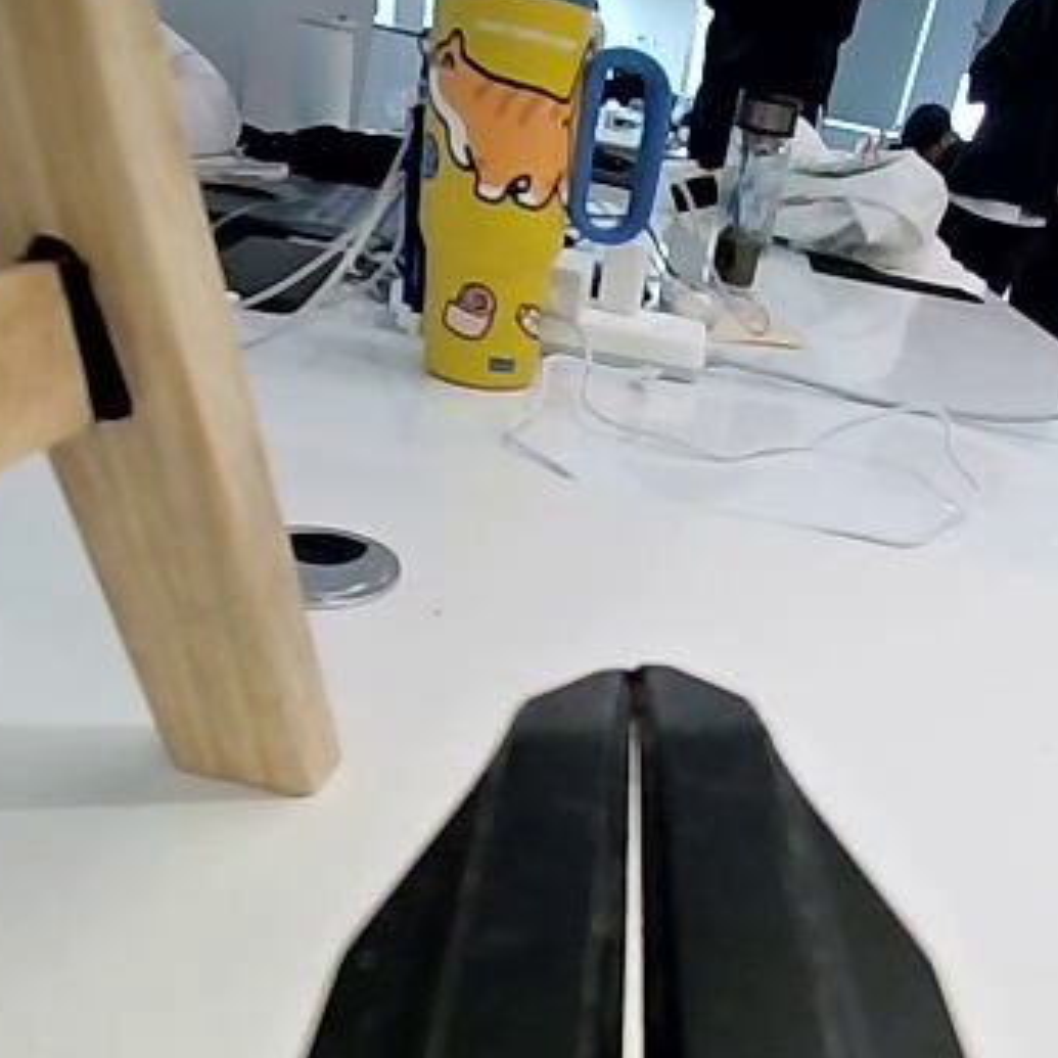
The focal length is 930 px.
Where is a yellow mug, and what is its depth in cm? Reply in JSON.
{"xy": [519, 69], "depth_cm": 47.5}
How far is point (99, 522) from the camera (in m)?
0.179
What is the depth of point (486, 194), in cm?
50.2
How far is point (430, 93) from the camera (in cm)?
49.4
